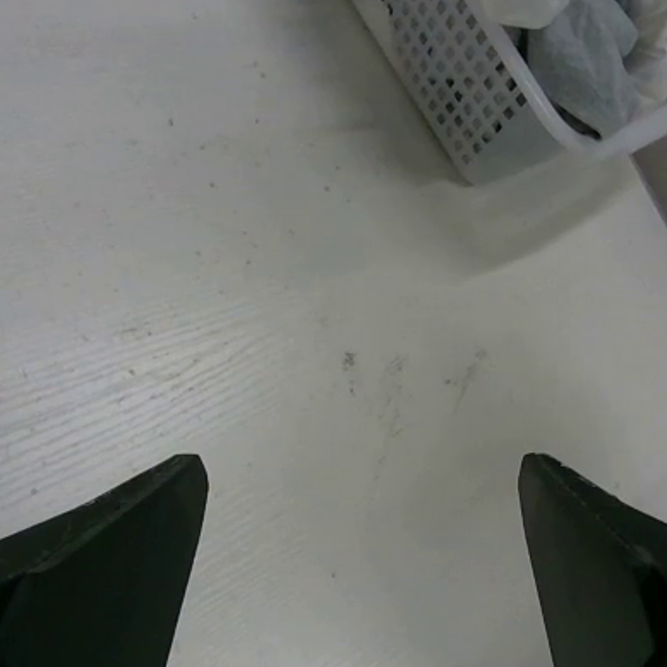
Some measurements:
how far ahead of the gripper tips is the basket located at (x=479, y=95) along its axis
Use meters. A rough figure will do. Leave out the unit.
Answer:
0.31
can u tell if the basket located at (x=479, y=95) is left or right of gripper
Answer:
right
